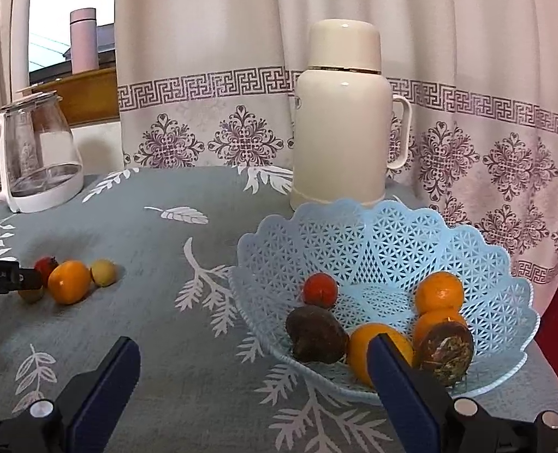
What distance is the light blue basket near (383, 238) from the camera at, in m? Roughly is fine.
0.30 m

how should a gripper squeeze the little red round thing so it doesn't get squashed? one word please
gently

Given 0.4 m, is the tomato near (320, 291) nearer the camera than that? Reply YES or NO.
YES

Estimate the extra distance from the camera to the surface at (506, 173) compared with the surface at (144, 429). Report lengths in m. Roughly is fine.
0.46 m

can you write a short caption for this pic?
A scalloped light blue basket of colorful produce sits on a leaf-patterned grey tablecloth.

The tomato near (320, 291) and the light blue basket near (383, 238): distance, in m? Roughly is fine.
0.09 m

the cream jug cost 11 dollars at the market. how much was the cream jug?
The cream jug cost 11 dollars.

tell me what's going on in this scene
A table with a grey, leaf-print cloth holds a pale blue basket with round and dark produce in it, and a few more small round pieces lie on the left. A cream jug with a handle stands behind the basket, and a clear glass pitcher is at the left edge. Patterned curtains hang in the background, and dark gripper parts show along the bottom.

